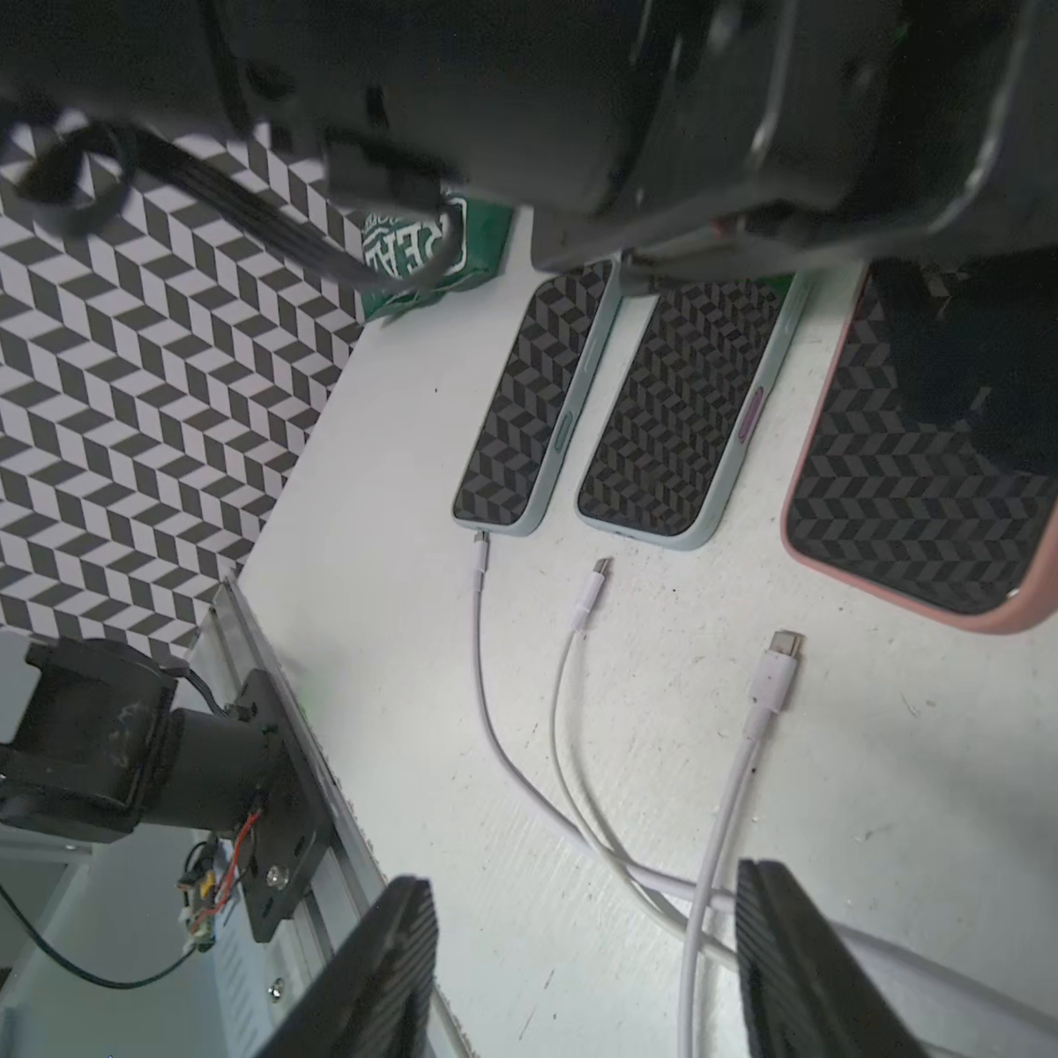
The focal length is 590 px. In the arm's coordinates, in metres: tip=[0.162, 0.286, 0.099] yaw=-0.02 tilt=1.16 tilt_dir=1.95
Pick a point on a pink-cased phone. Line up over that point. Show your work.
Pink-cased phone: at (965, 545)
Going straight down, the gripper lands at: (785, 905)
Offset right in the image ≈ 0.067 m
Offset up in the image ≈ 0.057 m
Image right, in the arm's axes = (cos(yaw), sin(yaw)) = (cos(-0.02), sin(-0.02)) = (1.000, -0.020)
Image up, in the arm's axes = (-sin(yaw), cos(yaw)) = (0.020, 1.000)
Move = offset right · image right + offset up · image up = 0.067 · (1.000, -0.020) + 0.057 · (0.020, 1.000) = (0.068, 0.056) m
New position = tip + move = (0.162, 0.286) + (0.068, 0.056) = (0.230, 0.342) m
Distance to move = √(0.068² + 0.056²) = 0.088 m
Lined up to begin with (within 0.02 m)? 0.088 ≥ 0.02, so no
